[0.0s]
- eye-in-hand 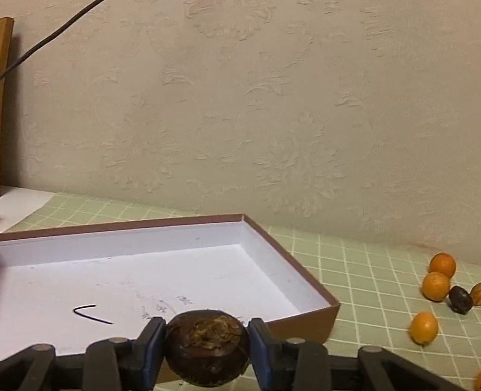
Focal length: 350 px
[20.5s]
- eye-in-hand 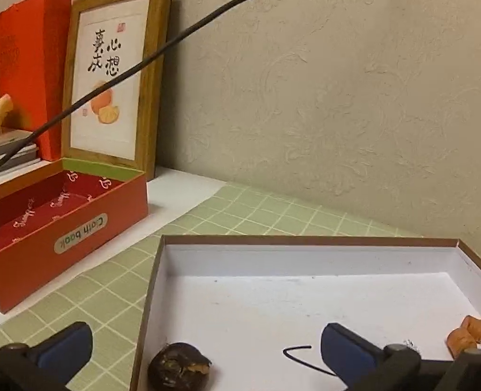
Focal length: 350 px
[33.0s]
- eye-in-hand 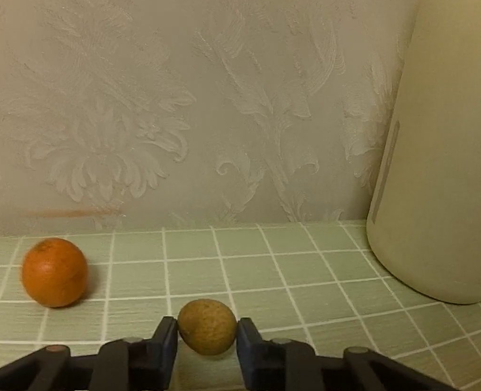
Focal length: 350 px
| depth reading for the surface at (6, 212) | 250 millimetres |
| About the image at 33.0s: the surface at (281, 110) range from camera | 275 millimetres |
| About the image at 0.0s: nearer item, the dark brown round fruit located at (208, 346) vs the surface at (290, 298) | the dark brown round fruit located at (208, 346) |
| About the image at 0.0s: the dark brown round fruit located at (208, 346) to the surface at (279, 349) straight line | 31 millimetres |
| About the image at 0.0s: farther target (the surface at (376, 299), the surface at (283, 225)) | the surface at (283, 225) |
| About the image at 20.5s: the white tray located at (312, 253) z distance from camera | 336 millimetres |
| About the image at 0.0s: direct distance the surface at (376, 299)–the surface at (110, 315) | 303 millimetres |
